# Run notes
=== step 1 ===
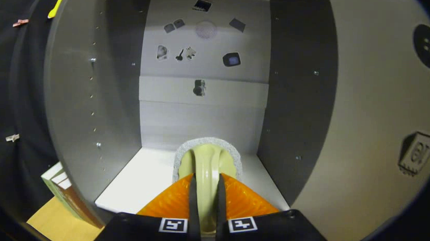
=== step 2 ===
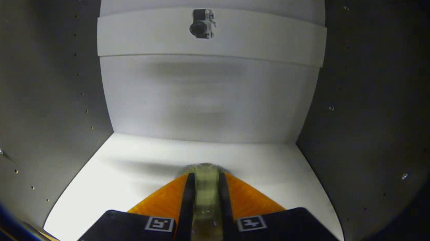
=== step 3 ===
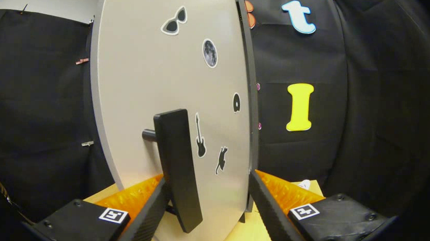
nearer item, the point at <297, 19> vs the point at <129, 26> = point at <129, 26>
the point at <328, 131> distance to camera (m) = 0.870
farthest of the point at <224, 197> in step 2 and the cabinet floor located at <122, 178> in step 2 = cabinet floor located at <122, 178> in step 2
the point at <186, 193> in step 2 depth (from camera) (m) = 0.112
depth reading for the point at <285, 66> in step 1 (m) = 0.317
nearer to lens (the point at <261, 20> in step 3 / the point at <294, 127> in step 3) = point at <261, 20> in step 3
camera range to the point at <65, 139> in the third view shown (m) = 0.788
